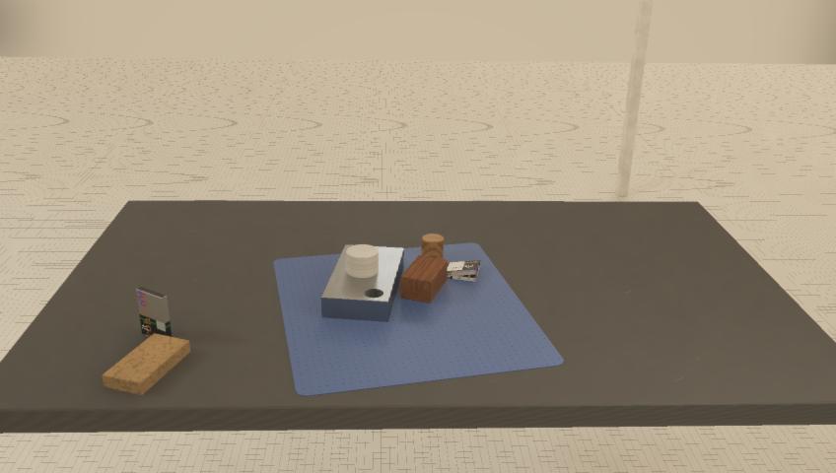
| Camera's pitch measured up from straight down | 66 degrees |
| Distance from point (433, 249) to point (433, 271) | 0.088 m |
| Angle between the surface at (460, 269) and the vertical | 79 degrees |
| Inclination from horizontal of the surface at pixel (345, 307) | 90 degrees |
